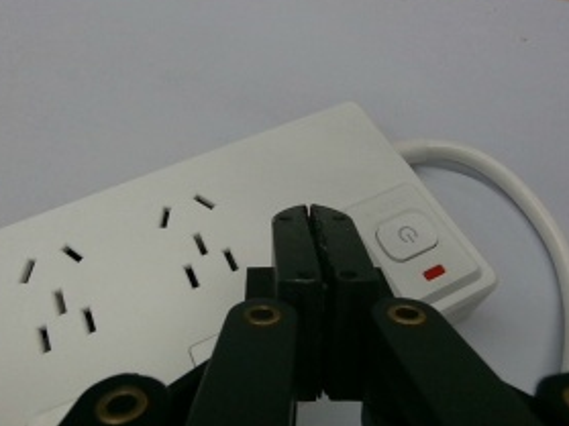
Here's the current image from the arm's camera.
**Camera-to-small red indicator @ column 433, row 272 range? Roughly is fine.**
13 centimetres

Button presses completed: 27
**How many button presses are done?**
27 button presses have been completed.

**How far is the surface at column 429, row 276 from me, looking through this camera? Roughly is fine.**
13 centimetres

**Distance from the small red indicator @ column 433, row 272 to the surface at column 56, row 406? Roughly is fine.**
11 centimetres

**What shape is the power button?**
The power button is a square with rounded corners.

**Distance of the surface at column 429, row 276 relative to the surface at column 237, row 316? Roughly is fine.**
8 centimetres

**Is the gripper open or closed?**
The gripper is closed, with its fingers together.

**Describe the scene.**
A white power strip with slotted outlets and a power button lies on a plain pale surface. A white cord curves away from one end of it. A dark gripper reaches in from the bottom of the view, in front of the strip.

